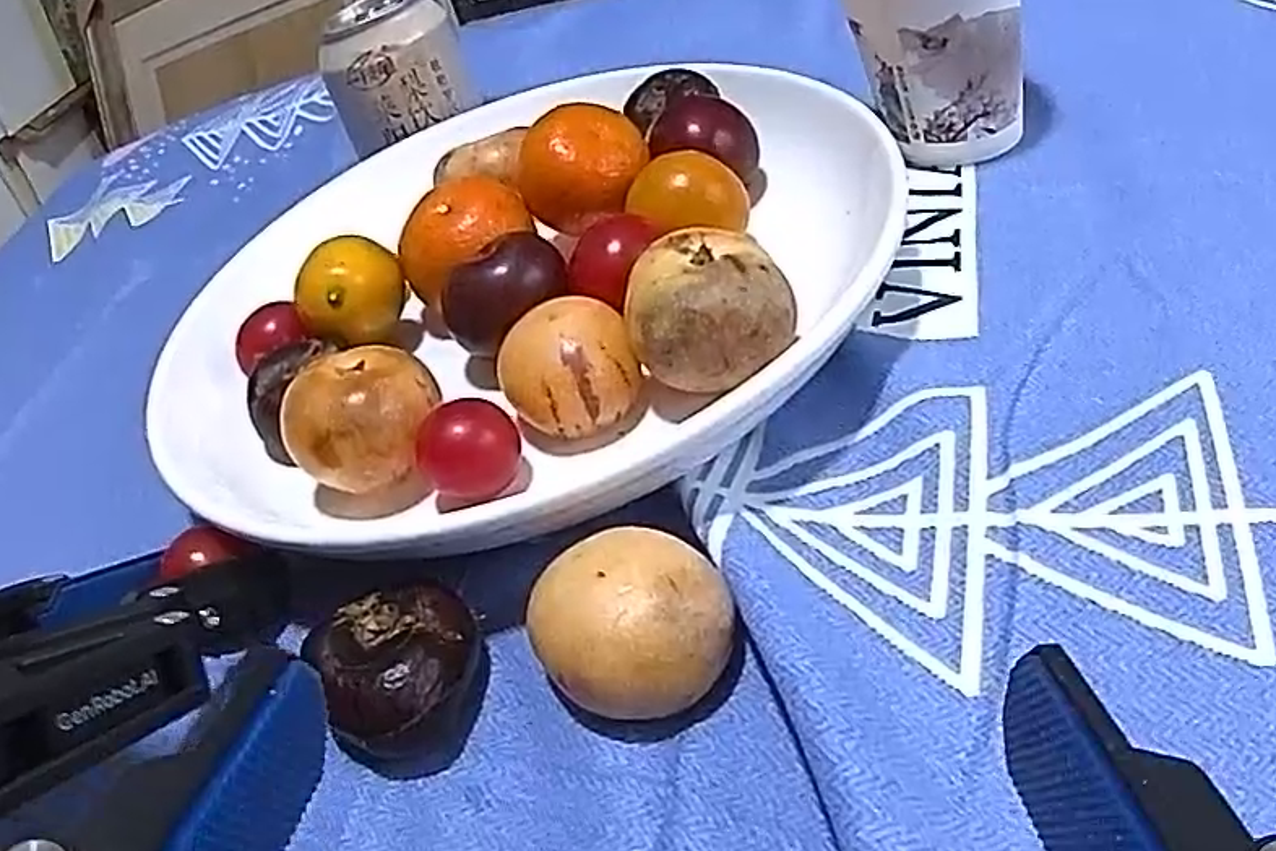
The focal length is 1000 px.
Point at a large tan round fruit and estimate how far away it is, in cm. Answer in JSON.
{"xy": [630, 616], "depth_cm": 19.3}
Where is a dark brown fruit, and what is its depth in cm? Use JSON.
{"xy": [396, 652], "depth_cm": 20.6}
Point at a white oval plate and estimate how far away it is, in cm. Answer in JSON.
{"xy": [828, 213], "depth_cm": 31.5}
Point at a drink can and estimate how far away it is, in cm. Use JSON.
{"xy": [396, 73], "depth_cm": 40.9}
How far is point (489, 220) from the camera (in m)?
0.312
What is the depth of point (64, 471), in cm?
35.2
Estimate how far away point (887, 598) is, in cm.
21.0
